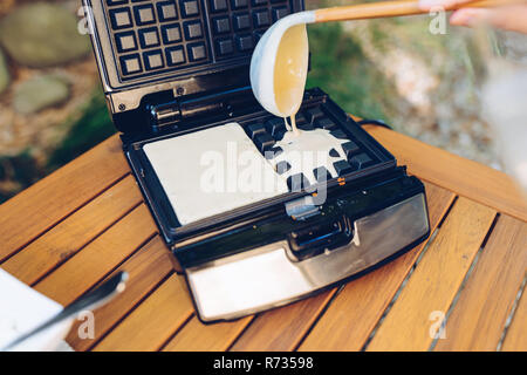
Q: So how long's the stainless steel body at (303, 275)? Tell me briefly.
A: Maybe 20.5 cm.
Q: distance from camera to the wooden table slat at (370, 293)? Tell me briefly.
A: Looks like 56.7 cm.
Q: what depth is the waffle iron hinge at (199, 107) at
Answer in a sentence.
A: It's roughly 67.0 cm from the lens.
